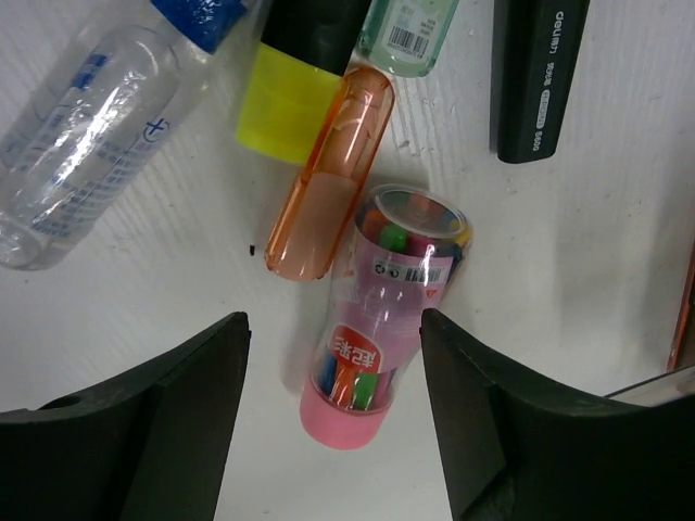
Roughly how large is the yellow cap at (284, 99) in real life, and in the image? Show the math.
Real size ≈ 3.1 cm
Endpoints: (262, 153), (301, 62)
Size in pixels = √((301 − 262)² + (153 − 62)²) = 99 px
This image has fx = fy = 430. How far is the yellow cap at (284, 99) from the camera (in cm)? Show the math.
Depth = focal length × real size ÷ size in pixels = 430 × 3.1 ÷ 99 = 13.5 cm
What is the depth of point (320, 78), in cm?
13.3
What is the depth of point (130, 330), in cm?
19.2
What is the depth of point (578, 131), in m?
0.178
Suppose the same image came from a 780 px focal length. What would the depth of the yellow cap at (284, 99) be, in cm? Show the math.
Depth = focal length × real size ÷ size in pixels = 780 × 3.1 ÷ 99 = 24.4 cm
